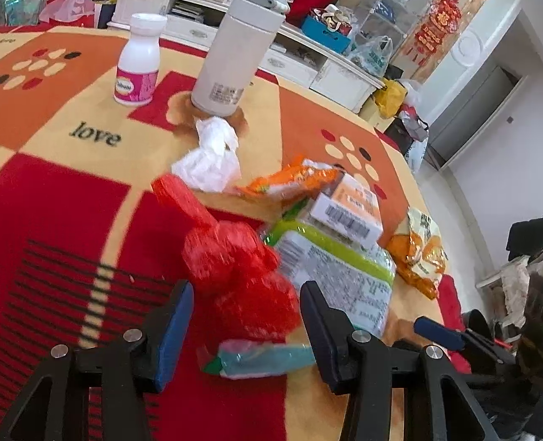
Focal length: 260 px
is the spot at [362, 154] behind the spot at [235, 337] depth-wise
Answer in JSON.
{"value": true}

does the spot at [325, 71] exceed 2000mm in distance from the camera
Answer in JSON.
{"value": false}

camera to the spot at [64, 334] distance pls
I need it in mm. Answer in JSON.
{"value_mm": 108}

